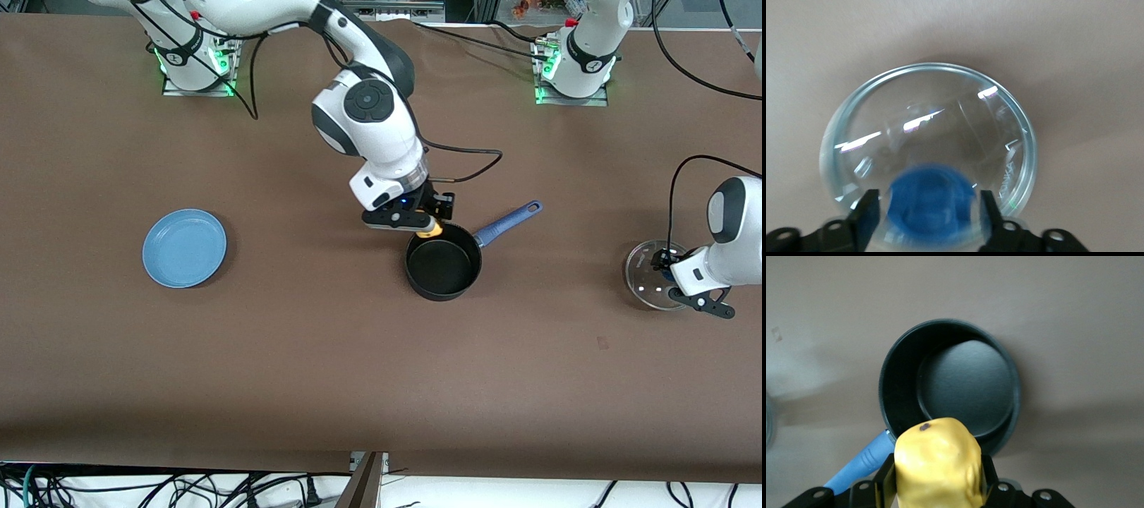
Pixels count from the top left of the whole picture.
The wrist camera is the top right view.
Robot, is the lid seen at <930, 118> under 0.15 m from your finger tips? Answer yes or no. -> Yes
